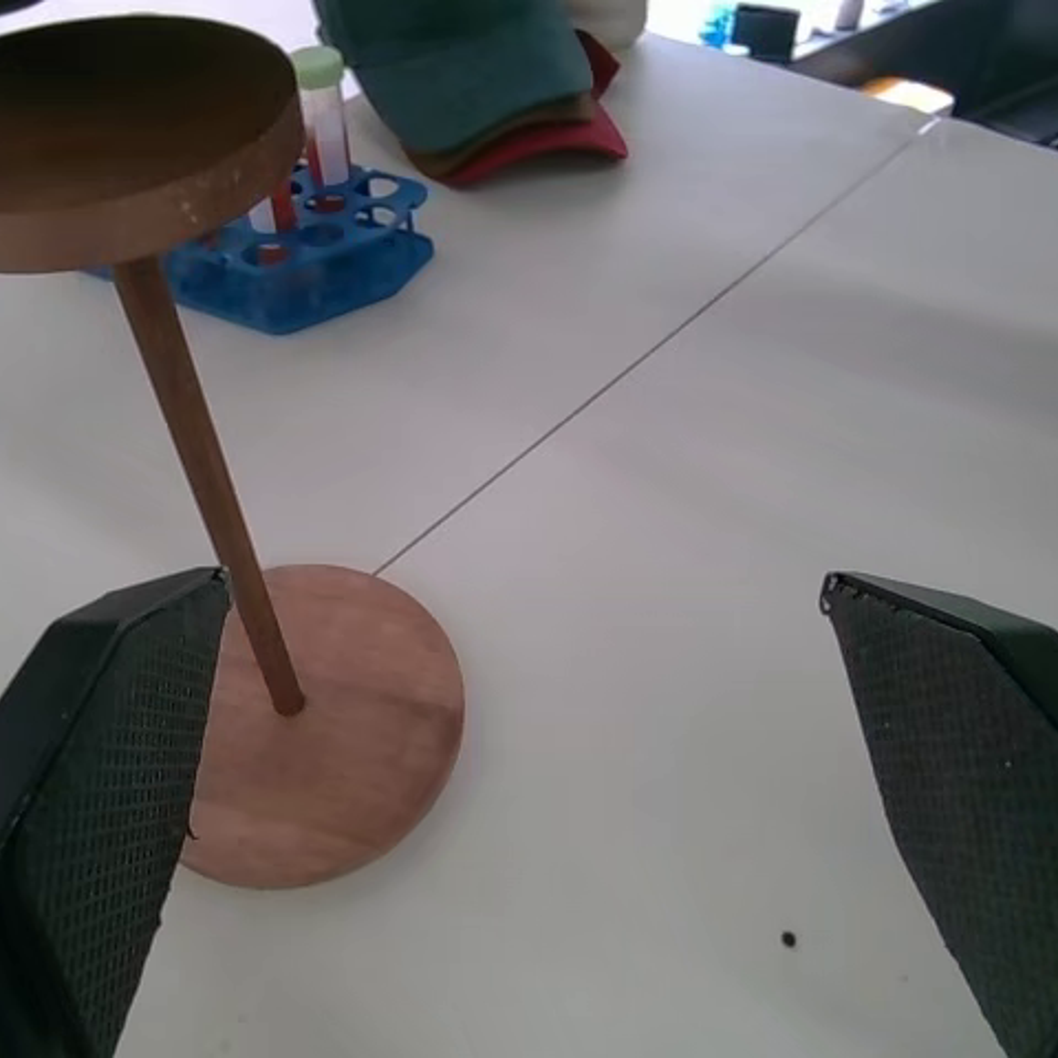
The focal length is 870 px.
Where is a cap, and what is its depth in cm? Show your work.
Pixel: (446, 67)
Edge pixels: (358, 76), (589, 76)
Size in pixels = 589 − 358 = 231 px
Physical size ≈ 17.2 cm
Distance = focal length × physical size / size in pixels = 870 × 17.2 / 231 = 64.8 cm
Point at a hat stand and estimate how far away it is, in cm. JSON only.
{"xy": [45, 197], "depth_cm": 14.6}
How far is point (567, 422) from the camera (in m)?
0.468
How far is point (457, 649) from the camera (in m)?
0.375
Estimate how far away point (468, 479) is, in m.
0.443
